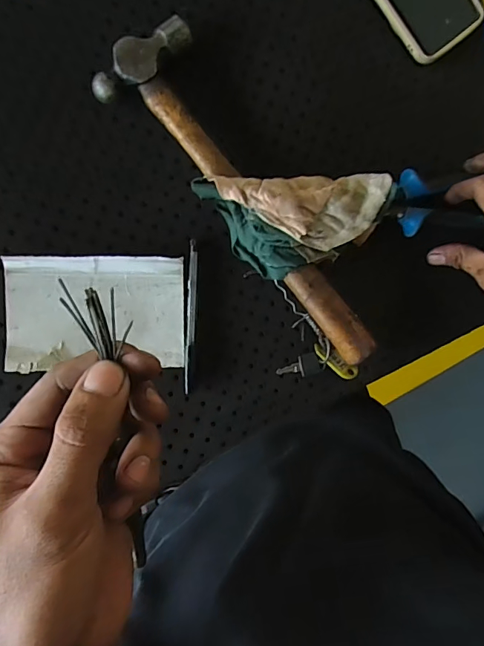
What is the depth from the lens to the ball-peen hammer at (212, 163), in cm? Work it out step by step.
Edge pixels: (152, 33), (350, 367)
Real span across the view ≈ 34.2 cm
Span in pixels = sqrt((350 - 152)^2 + (367 - 33)^2) = 388 px
Focal length ≈ 430 px
Distance = focal length * real span / span in pixels = 430 * 34.2 / 388 = 37.9 cm
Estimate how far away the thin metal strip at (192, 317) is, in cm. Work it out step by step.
Edge pixels: (194, 239), (188, 395)
Real span across the view ≈ 14.1 cm
Span in pixels = sqrt((194 - 188)^2 + (395 - 239)^2) = 156 px
Distance = focal length * real span / span in pixels = 430 * 14.1 / 156 = 38.9 cm
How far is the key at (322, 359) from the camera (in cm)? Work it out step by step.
Edge pixels: (278, 369), (358, 374)
Real span across the view ≈ 7.5 cm
Span in pixels = sqrt((358 - 278)^2 + (374 - 369)^2) = 80 px
Distance = focal length * real span / span in pixels = 430 * 7.5 / 80 = 40.3 cm
